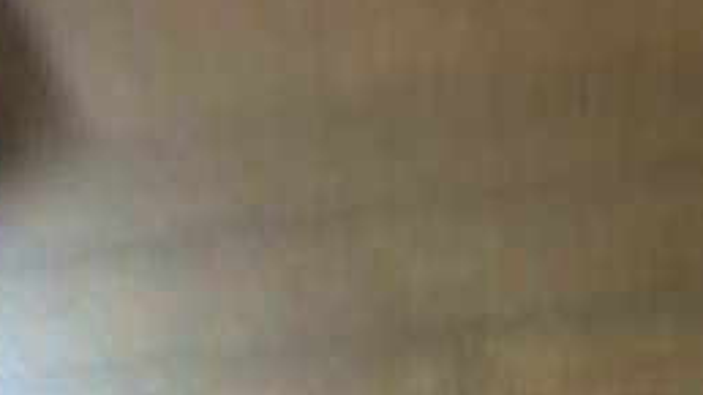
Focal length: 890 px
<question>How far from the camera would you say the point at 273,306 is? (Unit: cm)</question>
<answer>31.5</answer>
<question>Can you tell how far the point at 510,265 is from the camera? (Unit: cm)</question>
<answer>30.0</answer>
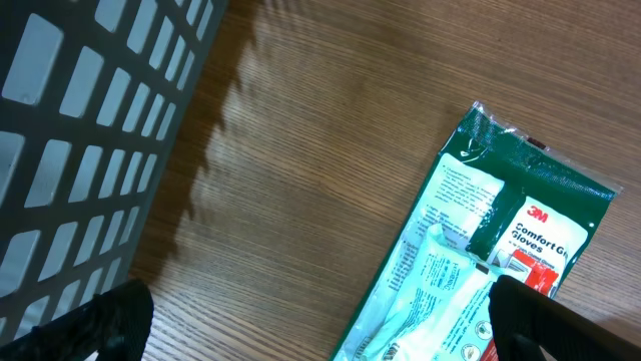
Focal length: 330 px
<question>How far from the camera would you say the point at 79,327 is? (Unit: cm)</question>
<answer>6.7</answer>
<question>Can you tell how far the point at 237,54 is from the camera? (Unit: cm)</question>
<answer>27.1</answer>
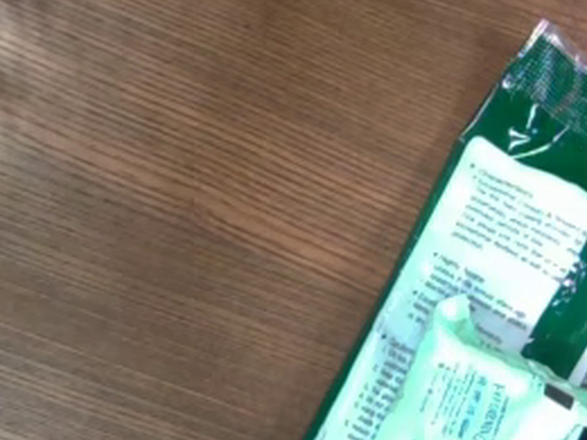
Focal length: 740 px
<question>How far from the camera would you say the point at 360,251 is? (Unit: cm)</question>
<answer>27.2</answer>
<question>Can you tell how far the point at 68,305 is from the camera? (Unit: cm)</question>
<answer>25.8</answer>
